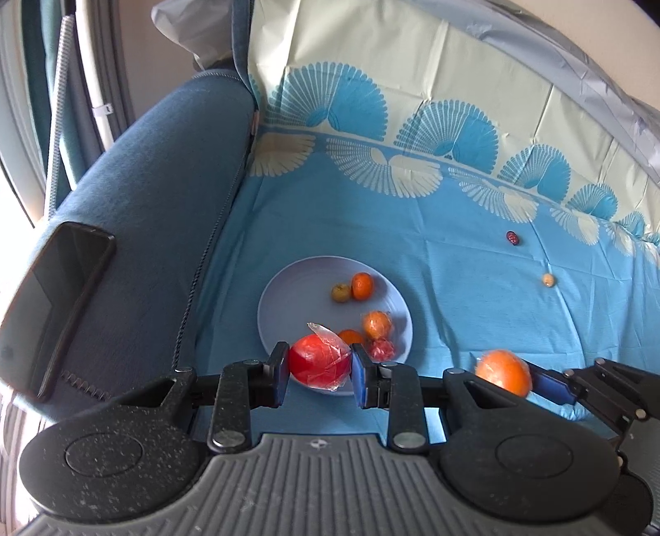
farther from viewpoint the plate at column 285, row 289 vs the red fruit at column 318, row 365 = plate
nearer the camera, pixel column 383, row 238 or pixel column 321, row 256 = pixel column 321, row 256
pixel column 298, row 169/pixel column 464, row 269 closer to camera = pixel column 464, row 269
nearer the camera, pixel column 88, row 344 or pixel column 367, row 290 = pixel column 88, row 344
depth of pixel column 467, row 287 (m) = 0.465
